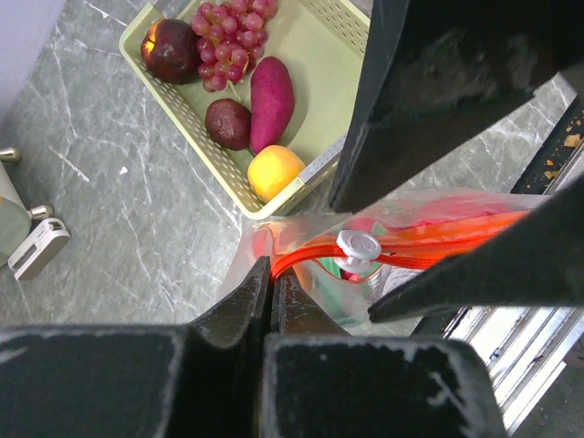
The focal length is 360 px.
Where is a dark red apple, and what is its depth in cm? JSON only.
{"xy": [171, 50], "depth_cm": 40.1}
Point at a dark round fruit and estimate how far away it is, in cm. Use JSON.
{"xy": [228, 123], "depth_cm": 40.6}
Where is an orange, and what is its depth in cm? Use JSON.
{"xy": [276, 172], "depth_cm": 37.1}
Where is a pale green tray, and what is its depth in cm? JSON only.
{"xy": [196, 119], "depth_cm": 45.1}
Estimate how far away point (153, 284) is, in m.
0.478
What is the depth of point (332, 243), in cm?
12.7
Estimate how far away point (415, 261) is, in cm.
13.7
